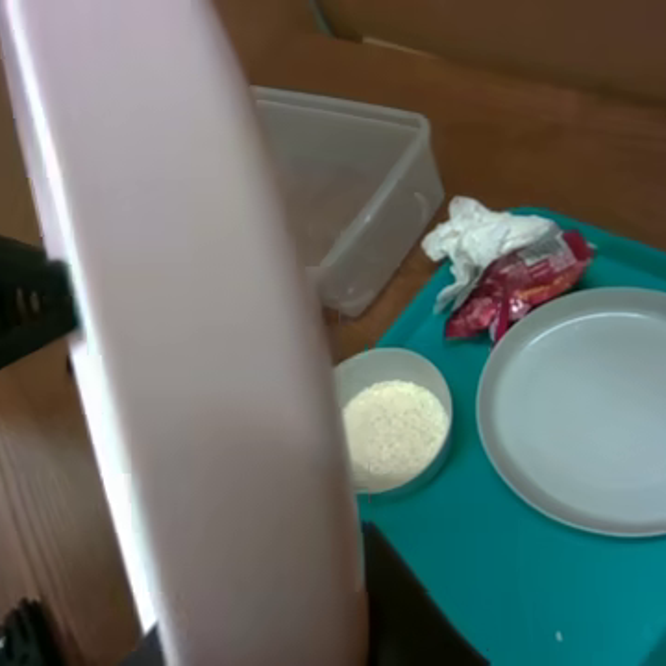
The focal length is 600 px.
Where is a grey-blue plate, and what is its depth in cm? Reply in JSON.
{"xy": [628, 411], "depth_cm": 42.5}
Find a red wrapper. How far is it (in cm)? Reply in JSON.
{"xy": [515, 280], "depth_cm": 47.2}
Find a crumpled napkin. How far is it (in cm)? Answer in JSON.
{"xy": [485, 234], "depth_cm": 49.1}
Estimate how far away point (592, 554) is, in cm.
39.2
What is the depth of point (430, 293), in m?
0.546
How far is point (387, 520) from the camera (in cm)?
46.8
